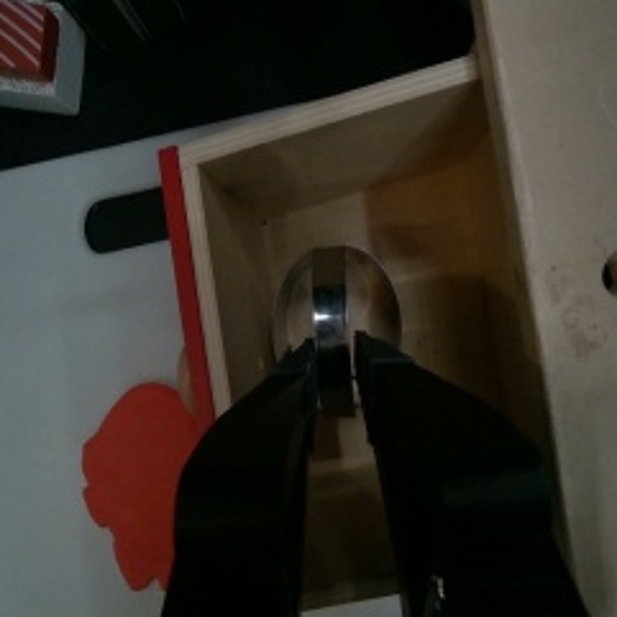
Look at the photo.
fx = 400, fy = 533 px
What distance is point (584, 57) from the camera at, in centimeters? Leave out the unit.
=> 10.6
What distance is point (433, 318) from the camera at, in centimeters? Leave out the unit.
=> 18.8
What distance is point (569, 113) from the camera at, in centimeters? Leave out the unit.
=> 10.5
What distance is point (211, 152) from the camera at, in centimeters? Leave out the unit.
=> 12.2
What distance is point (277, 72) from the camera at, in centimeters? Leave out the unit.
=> 21.1
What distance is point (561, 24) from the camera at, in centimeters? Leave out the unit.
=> 10.6
